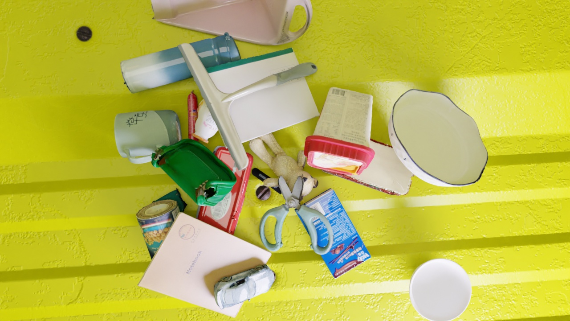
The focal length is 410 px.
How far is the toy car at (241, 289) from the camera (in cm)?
77.1
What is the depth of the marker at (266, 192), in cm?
80.6
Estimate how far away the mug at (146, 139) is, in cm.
75.4
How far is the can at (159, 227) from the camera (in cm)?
74.9
